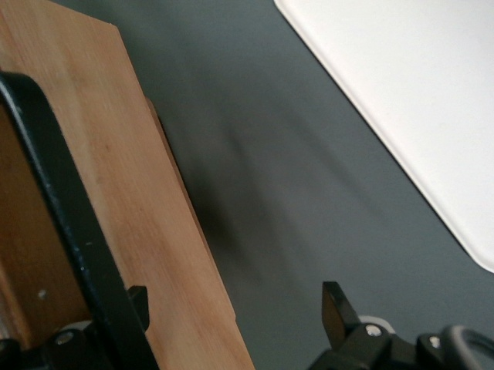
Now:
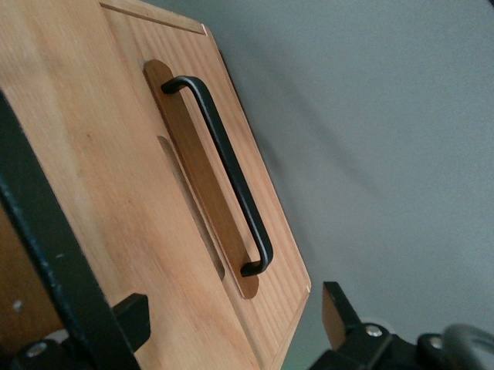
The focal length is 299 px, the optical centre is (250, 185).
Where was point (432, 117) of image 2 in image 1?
[315, 175]
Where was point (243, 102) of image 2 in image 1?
[175, 158]
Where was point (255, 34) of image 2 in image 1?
[181, 104]
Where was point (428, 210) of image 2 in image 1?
[321, 251]
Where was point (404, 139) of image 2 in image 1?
[297, 192]
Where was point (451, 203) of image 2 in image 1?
[337, 246]
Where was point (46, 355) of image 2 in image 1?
on the gripper
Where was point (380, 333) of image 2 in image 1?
on the gripper
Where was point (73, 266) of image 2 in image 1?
on the gripper
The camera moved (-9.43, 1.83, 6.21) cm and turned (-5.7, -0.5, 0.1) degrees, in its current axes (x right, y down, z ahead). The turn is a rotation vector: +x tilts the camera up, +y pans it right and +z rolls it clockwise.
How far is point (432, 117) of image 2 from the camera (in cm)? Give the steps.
Same point in image 1: (315, 175)
Lens distortion: small
With the camera's turn undone = (315, 175) rotated by (5.7, 0.5, -0.1) degrees = (318, 145)
Disparity in x = 318 - 432 = -114 px
Pixels from centre = 318 - 250 = 68 px
Depth = (focal length * move right - pixels from centre * move ahead) / disparity = (299 * (-9.43) - 68 * 6.21) / (-114) = (-2819.57 - 422.28) / (-114) = -3241.85 / (-114) = 28.4 cm
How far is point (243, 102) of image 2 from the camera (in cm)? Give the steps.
Same point in image 1: (175, 158)
Lens distortion: small
With the camera's turn undone = (175, 158) rotated by (5.7, 0.5, -0.1) degrees = (177, 128)
Disparity in x = 177 - 243 = -66 px
Pixels from centre = 177 - 250 = -73 px
Depth = (focal length * move right - pixels from centre * move ahead) / disparity = (299 * (-9.43) - (-73) * 6.21) / (-66) = (-2819.57 - (-453.33)) / (-66) = -2366.24 / (-66) = 35.9 cm
